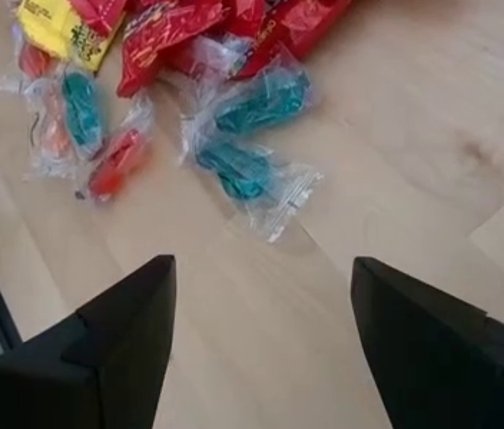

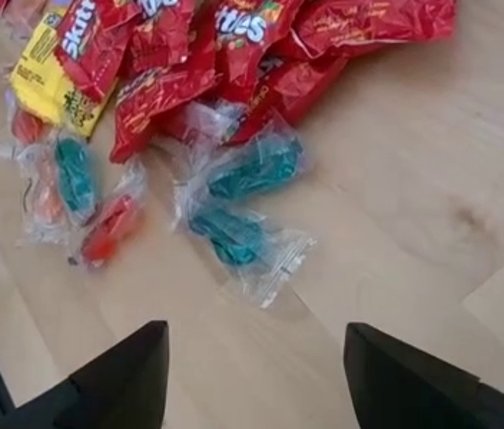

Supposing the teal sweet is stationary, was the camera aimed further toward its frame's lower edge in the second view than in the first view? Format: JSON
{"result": "no"}

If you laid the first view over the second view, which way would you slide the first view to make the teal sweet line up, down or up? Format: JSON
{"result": "down"}

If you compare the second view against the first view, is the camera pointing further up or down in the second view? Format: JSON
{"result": "up"}

